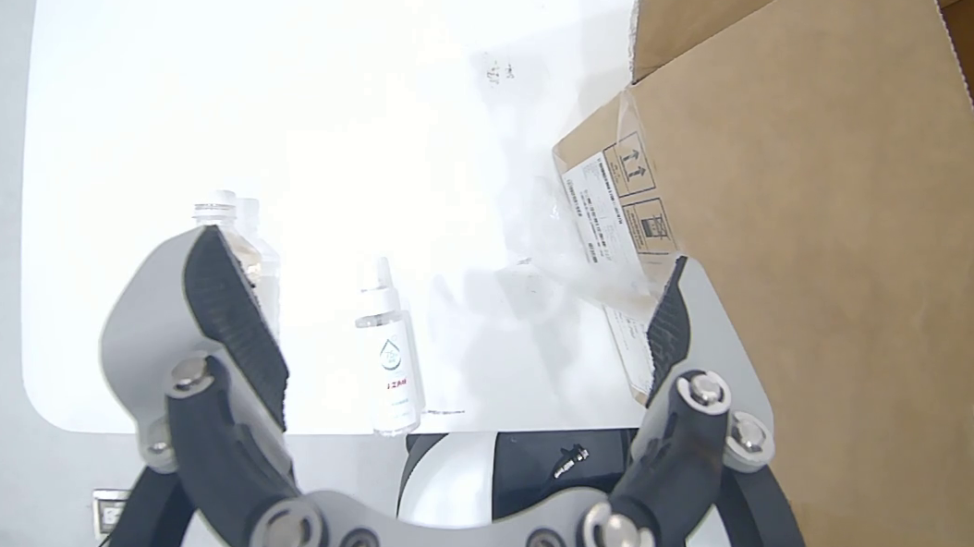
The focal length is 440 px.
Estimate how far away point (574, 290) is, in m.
0.391
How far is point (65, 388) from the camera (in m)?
0.359
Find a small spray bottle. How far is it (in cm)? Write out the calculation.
Location: (386, 348)
Edge pixels: (367, 262), (400, 434)
Span in pixels = sqrt((400 - 367)**2 + (434 - 262)**2) = 175 px
Actual span ~ 13.6 cm
Depth = focal length * actual span / span in pixels = 440 * 13.6 / 175 = 34.2 cm
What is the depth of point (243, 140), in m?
0.373
